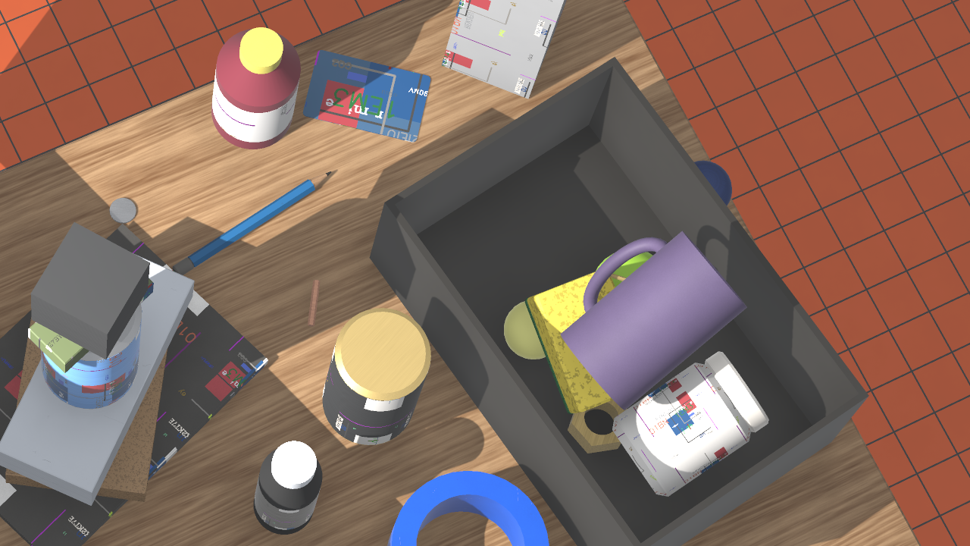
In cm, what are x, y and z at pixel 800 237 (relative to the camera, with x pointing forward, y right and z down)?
(339.3, 32.1, -3.6)

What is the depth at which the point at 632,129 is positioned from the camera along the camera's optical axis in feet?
7.871

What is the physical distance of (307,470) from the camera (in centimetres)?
224.7

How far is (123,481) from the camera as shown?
231.3 centimetres

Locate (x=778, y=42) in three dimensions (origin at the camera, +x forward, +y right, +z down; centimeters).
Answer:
(345.9, 30.4, -23.8)

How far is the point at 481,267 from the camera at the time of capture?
7.961ft

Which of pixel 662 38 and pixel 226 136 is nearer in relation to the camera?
pixel 226 136

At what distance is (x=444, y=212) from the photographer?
95.42 inches

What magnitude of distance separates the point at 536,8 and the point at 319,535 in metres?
0.400

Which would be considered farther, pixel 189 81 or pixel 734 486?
pixel 189 81

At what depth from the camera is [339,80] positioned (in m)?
2.462

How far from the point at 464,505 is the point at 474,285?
0.169 m

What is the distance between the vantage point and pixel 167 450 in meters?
2.348

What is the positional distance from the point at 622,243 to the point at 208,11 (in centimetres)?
105.1

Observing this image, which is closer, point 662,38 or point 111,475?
point 111,475

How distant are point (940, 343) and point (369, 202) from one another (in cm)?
109.3

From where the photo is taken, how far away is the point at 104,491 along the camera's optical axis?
7.604 ft
